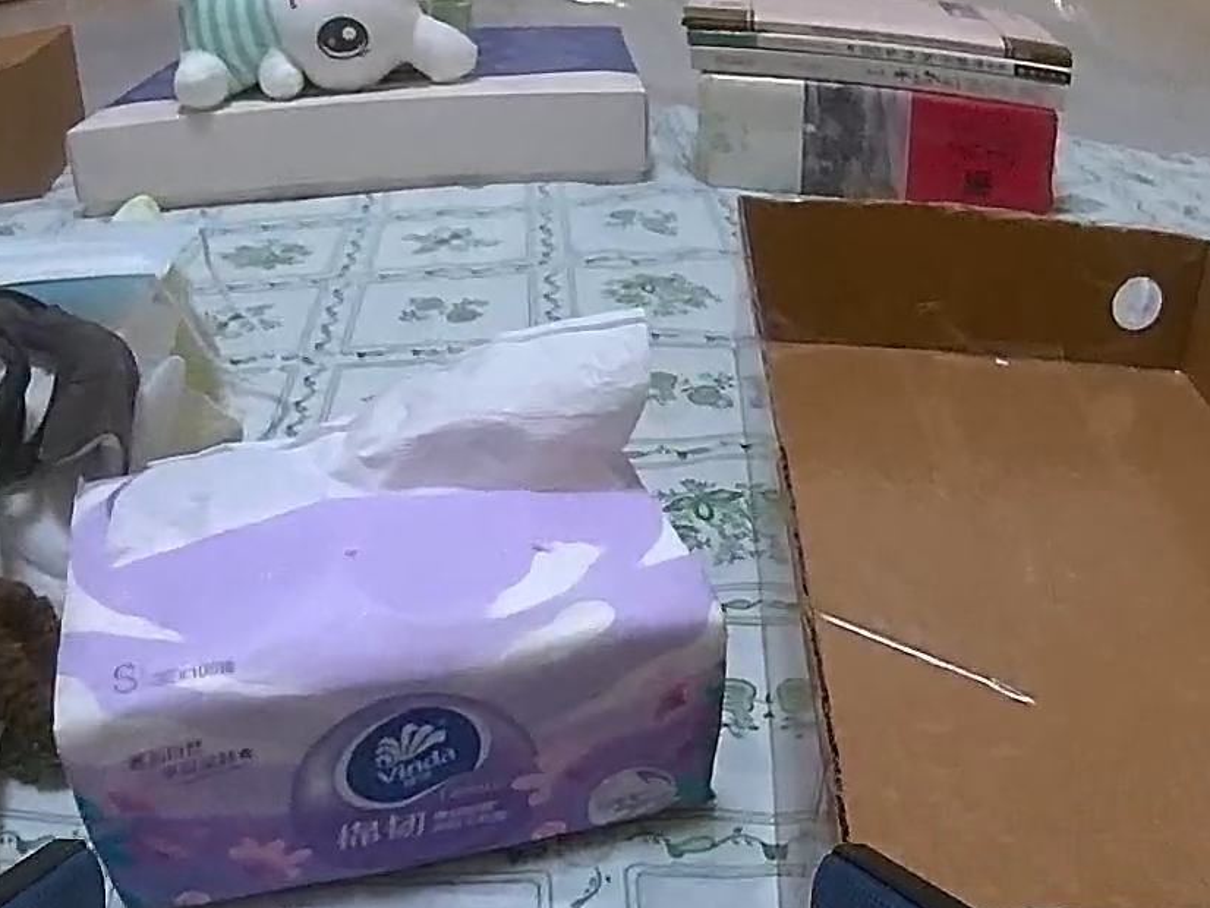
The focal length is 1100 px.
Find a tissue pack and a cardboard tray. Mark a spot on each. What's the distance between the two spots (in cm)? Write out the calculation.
Tissue pack: pixel (388, 662), depth: about 20.6 cm
Cardboard tray: pixel (1121, 604), depth: about 29.3 cm
Gap across the image: about 21.7 cm
Depth gap = 29.3 - 20.6 = 8.7 cm
Straight-line distance = sqrt(gap across the image^2 + depth gap^2) = sqrt(21.7^2 + 8.7^2) = 23.4 cm
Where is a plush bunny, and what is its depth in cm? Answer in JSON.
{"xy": [315, 10], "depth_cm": 57.5}
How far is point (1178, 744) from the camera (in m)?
0.25
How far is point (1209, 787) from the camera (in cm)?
23.6
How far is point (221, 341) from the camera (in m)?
0.47
